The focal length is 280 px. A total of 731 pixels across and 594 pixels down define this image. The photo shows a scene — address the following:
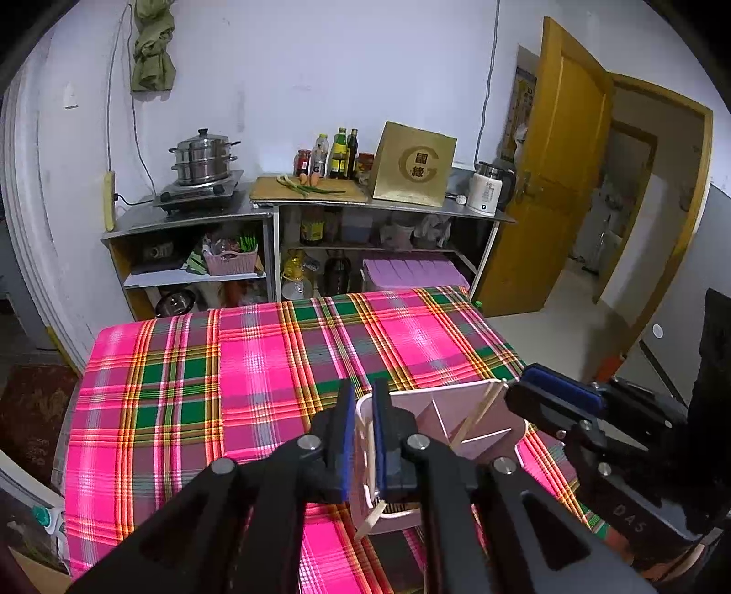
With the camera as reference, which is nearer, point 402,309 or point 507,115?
point 402,309

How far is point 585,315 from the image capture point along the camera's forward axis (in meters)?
2.023

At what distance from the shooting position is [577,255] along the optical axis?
2.800m

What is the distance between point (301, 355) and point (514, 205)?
1.328 m

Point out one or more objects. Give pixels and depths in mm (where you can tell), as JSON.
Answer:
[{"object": "gold bag", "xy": [413, 165], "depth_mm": 946}, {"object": "yellow door", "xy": [562, 160], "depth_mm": 1090}, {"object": "pink plastic utensil holder", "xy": [462, 413]}, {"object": "chopstick", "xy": [371, 457]}, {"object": "steamer pot", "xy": [203, 155], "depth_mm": 826}]

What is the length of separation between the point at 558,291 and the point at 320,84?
2646 mm

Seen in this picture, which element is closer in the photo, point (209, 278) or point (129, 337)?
point (129, 337)

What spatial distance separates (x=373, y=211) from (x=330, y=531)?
1.409 metres

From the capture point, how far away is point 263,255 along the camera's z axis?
3.522ft

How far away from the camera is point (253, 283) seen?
1.246 meters

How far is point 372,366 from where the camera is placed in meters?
0.423

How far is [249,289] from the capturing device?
50.10 inches

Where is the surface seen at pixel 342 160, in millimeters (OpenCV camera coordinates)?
(-91, -752, 1228)

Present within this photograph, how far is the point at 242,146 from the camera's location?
1.099 meters

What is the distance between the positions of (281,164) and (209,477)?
1.439 meters

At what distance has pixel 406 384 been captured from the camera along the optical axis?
1.324ft

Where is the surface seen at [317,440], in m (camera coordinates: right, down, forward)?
(-0.014, 0.040, 0.081)

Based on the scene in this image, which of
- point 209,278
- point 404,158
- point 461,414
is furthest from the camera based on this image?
point 209,278
